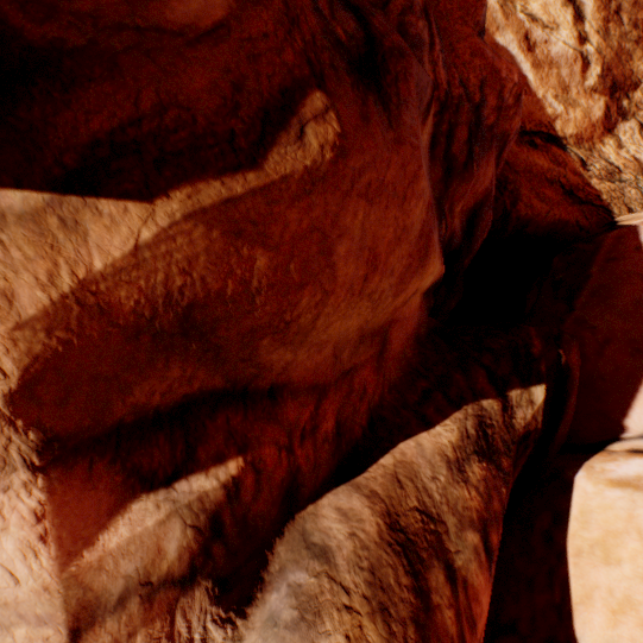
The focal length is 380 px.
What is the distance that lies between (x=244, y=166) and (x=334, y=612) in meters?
2.43

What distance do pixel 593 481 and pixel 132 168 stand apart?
5230 mm

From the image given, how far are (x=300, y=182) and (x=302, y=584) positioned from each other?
2.27 meters

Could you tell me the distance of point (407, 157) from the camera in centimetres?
288

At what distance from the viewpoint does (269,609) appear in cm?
198

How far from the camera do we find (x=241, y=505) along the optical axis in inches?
90.3

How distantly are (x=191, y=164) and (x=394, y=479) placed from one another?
255 centimetres

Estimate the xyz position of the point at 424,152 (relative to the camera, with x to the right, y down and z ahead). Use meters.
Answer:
(1.06, -1.75, 3.87)

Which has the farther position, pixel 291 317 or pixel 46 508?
pixel 291 317

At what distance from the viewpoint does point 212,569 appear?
2.11 metres

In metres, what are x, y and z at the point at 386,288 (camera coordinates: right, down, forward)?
(0.54, -0.29, 3.20)

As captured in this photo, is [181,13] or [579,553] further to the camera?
[579,553]

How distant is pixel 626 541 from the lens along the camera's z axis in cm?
362

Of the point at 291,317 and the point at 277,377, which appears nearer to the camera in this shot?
the point at 291,317

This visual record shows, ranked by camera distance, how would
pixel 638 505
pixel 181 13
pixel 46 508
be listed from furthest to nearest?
pixel 638 505
pixel 181 13
pixel 46 508

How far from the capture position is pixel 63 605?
5.60 ft

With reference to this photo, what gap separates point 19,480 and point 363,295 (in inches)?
91.1

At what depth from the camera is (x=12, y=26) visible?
6.28 ft

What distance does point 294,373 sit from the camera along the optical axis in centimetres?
287

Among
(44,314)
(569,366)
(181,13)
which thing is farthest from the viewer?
(569,366)

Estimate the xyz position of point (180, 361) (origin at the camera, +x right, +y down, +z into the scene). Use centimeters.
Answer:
(-81, 23, 217)

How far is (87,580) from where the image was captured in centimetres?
178

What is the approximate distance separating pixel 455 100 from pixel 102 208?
4511mm
